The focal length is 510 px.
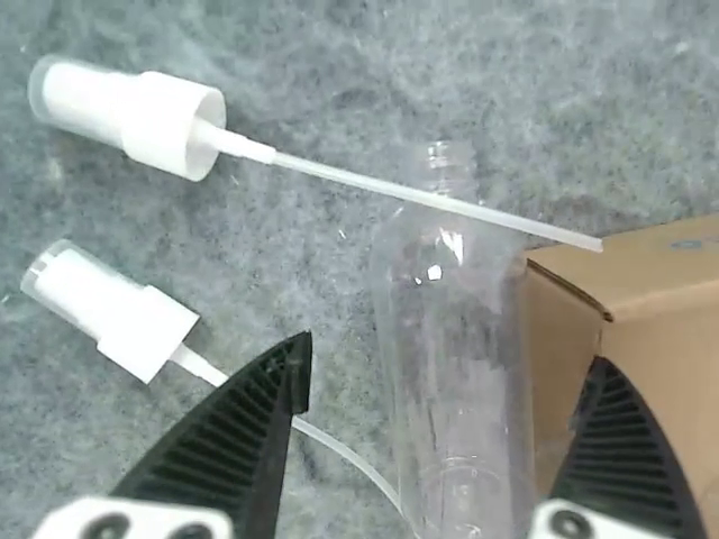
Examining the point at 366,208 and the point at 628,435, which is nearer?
the point at 628,435

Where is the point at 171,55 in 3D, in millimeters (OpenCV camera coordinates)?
(-53, -57, 135)

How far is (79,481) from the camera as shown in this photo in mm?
163

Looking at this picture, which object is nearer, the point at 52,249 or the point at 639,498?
the point at 639,498

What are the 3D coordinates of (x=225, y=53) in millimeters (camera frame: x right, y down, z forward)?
(-39, -58, 136)

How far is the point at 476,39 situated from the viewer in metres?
0.143

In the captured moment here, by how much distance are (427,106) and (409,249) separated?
0.042 metres

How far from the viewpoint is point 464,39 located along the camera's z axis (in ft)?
0.467

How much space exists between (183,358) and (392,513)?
9.2cm

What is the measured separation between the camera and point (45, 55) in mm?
132

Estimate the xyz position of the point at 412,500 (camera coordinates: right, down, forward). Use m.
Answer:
(0.015, 0.080, 0.178)

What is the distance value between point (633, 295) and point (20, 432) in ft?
0.594

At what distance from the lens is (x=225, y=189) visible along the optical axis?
14.4 centimetres

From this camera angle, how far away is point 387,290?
157 millimetres

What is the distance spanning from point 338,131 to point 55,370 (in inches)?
4.35

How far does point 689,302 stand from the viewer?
125 millimetres

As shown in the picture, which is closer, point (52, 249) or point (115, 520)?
point (115, 520)

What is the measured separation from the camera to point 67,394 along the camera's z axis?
0.155 meters

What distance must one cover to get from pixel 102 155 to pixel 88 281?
35 mm

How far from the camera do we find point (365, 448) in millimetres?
172

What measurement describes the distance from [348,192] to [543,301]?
0.217 feet
